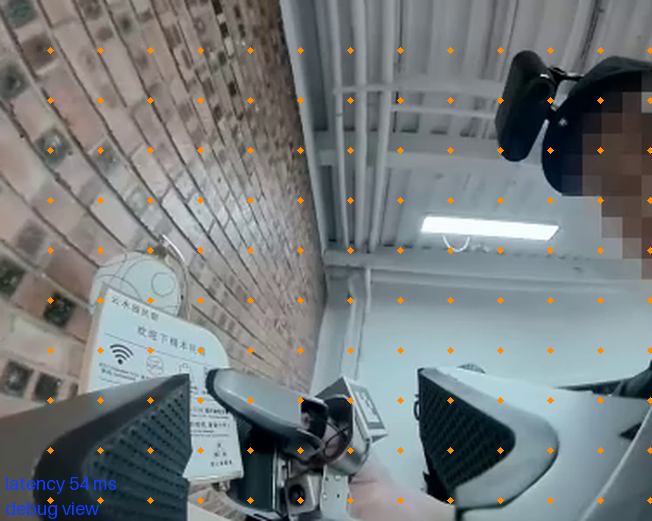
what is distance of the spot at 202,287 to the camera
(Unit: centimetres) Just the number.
67.9

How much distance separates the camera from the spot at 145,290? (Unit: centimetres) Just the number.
29.6

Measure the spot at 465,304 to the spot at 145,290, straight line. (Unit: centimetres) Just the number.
364.3

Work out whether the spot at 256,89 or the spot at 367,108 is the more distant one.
spot at 367,108

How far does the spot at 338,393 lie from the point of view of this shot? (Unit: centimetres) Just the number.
25.1

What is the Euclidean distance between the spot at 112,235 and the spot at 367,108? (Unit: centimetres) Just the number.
166.7

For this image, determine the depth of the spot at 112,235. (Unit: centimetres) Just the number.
37.4

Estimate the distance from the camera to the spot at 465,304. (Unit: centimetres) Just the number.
325.0

